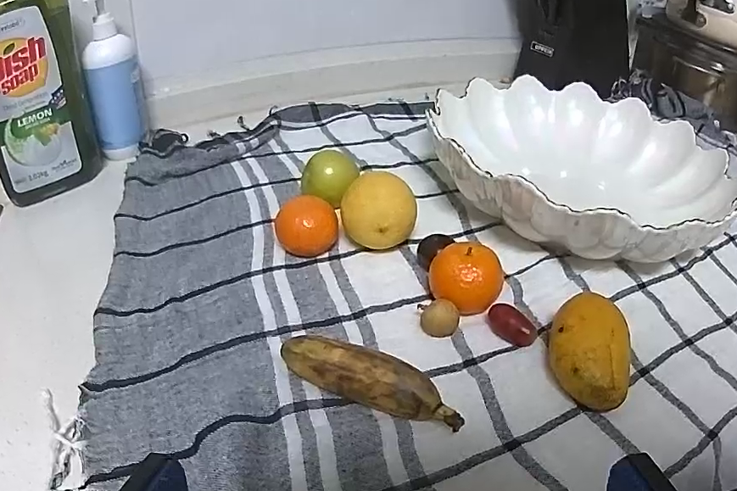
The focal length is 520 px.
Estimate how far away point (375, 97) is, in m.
0.624
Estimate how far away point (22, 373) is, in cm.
27.9
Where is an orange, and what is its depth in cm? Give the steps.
Position in the image: (467, 271)
Edge pixels: (435, 256), (499, 294)
Span in pixels = √((499 − 435)² + (294 − 256)²) = 74 px
Actual span ≈ 4.6 cm
Distance from the camera = focal length × actual span / span in pixels = 520 × 4.6 / 74 = 32.3 cm
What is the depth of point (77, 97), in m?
0.406
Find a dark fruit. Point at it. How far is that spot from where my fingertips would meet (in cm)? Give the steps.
Where the fingertips would meet: at (396, 446), depth ≈ 13.1 cm
Dark fruit: at (510, 325), depth ≈ 31.1 cm
Forward = object depth − fingertip depth = 31.1 − 13.1 = 18.0 cm
Right of the fingertips ≈ 6.8 cm
Down from the fingertips ≈ -2.6 cm
Straight-line distance = √(forward² + right² + down²) = √(18.0² + 6.8² + (-2.6)²) = 19.4 cm
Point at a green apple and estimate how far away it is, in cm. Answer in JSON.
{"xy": [330, 171], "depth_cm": 39.3}
